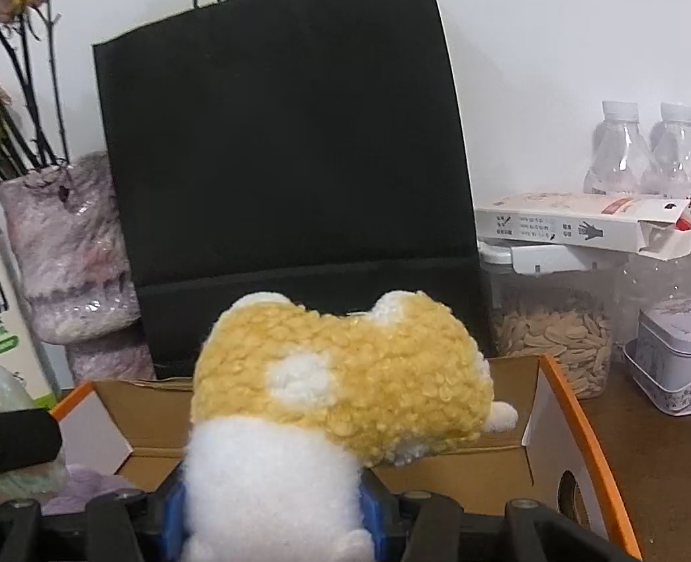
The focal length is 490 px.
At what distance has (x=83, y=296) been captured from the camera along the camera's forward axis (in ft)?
1.16

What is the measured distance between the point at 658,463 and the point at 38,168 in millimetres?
493

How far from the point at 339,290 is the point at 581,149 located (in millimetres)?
258

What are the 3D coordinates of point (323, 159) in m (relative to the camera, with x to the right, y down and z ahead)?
(-0.012, -0.078, 0.310)

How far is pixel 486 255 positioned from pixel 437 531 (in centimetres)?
26.0

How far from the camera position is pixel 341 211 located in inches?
12.53

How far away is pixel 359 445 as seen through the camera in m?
0.12

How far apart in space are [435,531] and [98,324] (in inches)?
13.74

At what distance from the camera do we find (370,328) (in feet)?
0.47

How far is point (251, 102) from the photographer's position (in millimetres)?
307

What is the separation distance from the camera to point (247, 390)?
0.404 feet

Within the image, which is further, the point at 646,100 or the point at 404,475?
the point at 646,100

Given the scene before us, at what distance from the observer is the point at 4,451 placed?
97 millimetres

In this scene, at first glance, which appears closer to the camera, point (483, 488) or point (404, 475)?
point (483, 488)

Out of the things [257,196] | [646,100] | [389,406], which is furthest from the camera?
[646,100]

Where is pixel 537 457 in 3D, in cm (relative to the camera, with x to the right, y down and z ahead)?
(12.0, 10.1, 26.8)

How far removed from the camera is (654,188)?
14.33 inches

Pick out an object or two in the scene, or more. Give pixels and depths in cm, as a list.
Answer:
- seed jar (557, 335): 33.7 cm
